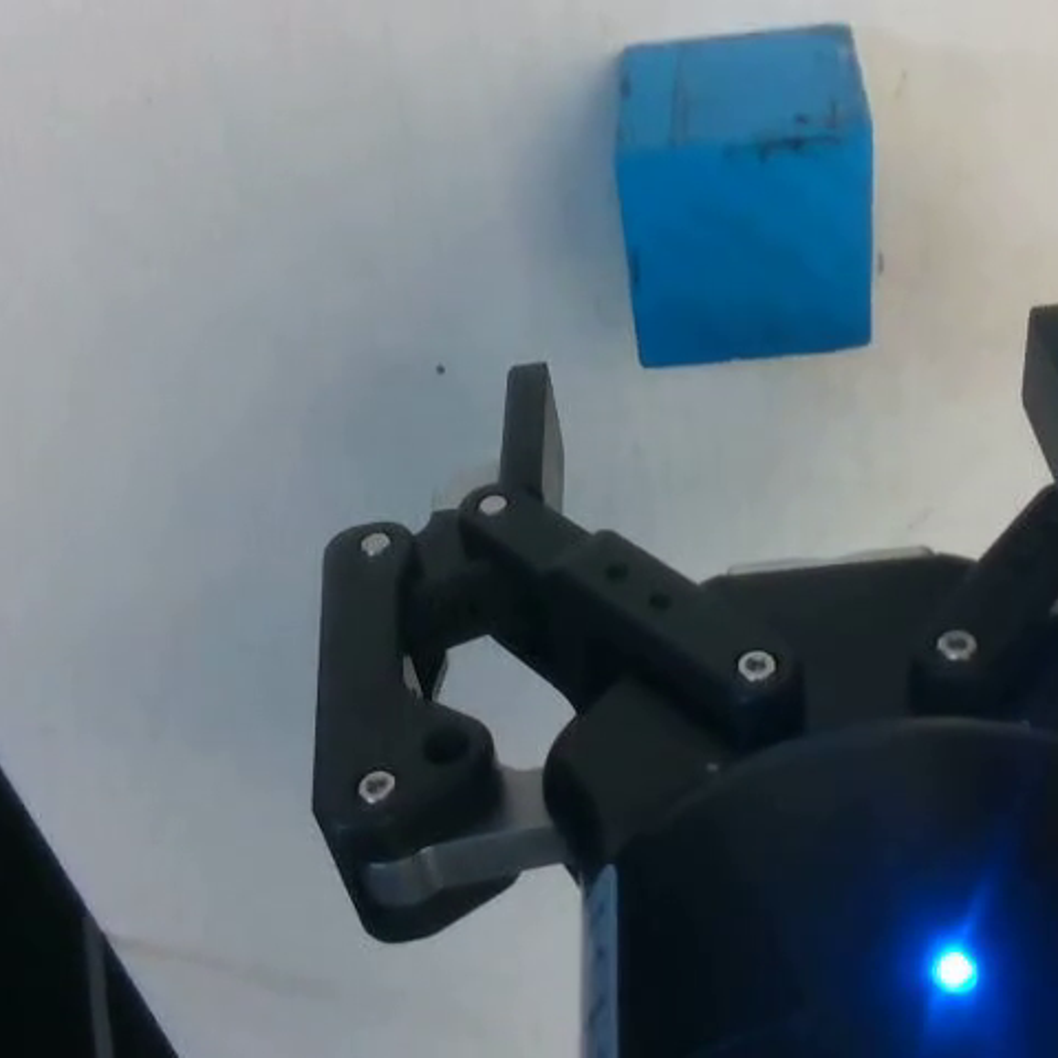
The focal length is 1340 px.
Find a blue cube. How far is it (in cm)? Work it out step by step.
Location: (743, 153)
Edge pixels: (623, 208), (871, 183)
Size in pixels = sqrt((871 - 623)**2 + (208 - 183)**2) = 249 px
True size ~ 4.8 cm
Distance = focal length * true size / size in pixels = 1340 * 4.8 / 249 = 25.8 cm
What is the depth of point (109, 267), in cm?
33.2
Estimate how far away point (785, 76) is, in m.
0.27
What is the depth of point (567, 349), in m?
0.34
